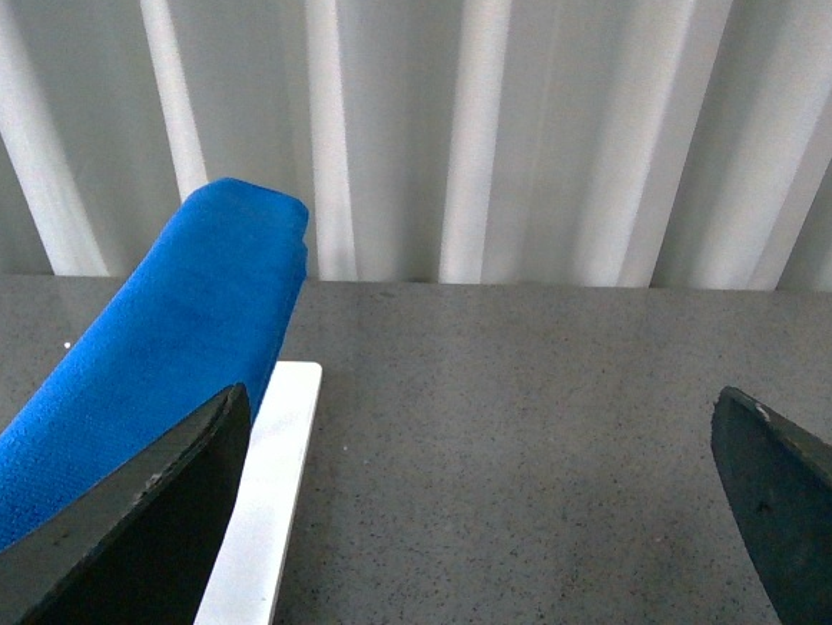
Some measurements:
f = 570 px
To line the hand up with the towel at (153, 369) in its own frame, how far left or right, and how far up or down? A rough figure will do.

It's 13 centimetres to the left and 9 centimetres down in the gripper's frame.

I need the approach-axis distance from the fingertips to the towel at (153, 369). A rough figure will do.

Around 13 centimetres to go.

